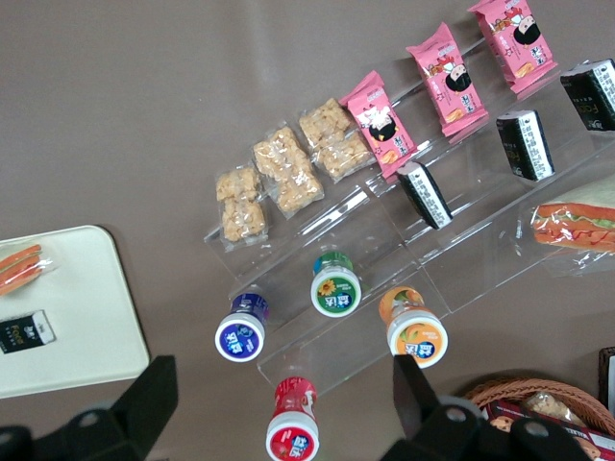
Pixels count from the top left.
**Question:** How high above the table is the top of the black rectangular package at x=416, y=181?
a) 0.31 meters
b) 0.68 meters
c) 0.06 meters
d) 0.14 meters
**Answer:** d

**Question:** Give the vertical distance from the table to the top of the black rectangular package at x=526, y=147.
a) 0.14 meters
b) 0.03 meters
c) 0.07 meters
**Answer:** a

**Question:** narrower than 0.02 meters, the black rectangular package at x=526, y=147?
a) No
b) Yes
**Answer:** a

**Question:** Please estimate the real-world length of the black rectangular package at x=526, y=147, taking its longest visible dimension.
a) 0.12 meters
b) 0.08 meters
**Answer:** b

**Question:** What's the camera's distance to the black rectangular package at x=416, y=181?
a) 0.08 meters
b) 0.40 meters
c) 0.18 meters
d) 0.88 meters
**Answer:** b

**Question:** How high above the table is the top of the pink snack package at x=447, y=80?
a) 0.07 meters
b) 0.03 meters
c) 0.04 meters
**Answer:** a

